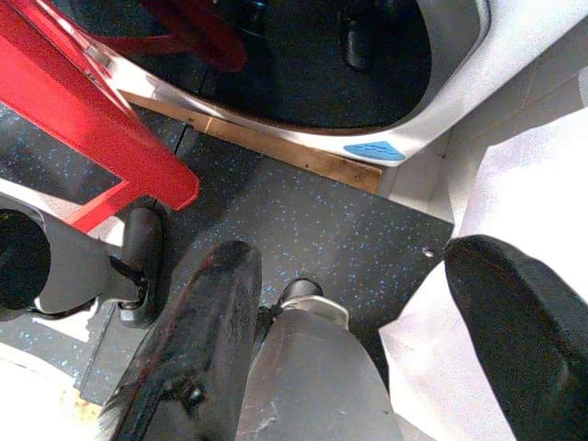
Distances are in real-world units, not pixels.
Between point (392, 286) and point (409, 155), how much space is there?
21.6 centimetres

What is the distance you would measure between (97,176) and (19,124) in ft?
0.572

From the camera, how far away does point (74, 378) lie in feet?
2.076

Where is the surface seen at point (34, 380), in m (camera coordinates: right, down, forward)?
(-0.471, 0.295, 0.672)

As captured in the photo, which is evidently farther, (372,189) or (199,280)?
(372,189)

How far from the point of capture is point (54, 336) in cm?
64.2

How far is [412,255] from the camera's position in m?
0.619

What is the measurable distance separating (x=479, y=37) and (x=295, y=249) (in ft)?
1.442

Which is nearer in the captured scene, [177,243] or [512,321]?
[512,321]

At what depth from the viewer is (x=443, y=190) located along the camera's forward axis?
2.426ft

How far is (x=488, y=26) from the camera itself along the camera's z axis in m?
0.228

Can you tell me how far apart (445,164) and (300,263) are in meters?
0.385

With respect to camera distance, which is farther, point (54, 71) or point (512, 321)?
point (54, 71)

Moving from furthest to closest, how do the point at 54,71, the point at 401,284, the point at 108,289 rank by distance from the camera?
1. the point at 401,284
2. the point at 108,289
3. the point at 54,71

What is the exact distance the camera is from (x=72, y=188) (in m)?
0.652

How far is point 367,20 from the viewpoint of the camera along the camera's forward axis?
1.830ft

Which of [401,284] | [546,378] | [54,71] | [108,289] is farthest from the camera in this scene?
[401,284]

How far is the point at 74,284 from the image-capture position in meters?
0.363

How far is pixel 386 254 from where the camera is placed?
0.621m

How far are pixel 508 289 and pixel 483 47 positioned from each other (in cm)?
27.5

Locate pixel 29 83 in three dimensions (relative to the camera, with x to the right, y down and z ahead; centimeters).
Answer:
(-22.5, -11.5, 31.5)

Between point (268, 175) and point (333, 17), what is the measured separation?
0.273 m

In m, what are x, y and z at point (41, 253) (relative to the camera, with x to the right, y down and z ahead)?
(-0.207, 0.029, 0.303)
